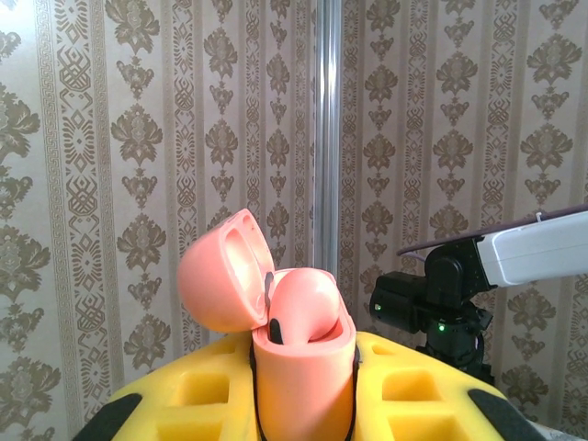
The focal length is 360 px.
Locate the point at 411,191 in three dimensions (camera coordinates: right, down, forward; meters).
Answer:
(0.222, -0.058, 0.697)

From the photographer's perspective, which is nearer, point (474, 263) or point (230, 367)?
point (230, 367)

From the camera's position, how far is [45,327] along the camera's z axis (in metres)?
0.375

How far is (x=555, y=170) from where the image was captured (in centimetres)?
56.3

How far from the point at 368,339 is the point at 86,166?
1.354 ft

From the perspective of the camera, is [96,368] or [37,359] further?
[96,368]

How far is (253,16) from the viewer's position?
59.0 cm

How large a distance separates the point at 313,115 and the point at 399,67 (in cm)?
19.2

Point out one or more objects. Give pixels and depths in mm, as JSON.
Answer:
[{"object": "lid", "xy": [221, 277], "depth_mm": 63}, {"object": "pink charging case", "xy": [303, 377], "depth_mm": 64}]

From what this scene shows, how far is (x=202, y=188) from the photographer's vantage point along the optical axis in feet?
1.750

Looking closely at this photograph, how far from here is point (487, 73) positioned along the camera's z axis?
23.78 inches

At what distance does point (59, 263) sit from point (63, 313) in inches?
2.25

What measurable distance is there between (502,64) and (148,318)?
67.7 centimetres

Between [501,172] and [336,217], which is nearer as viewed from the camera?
[501,172]

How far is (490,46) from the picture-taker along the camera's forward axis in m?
0.598

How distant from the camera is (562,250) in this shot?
1.102 feet

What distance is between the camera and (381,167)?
0.728 meters

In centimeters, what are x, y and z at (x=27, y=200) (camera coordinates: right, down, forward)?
(-27.0, -2.0, 35.4)
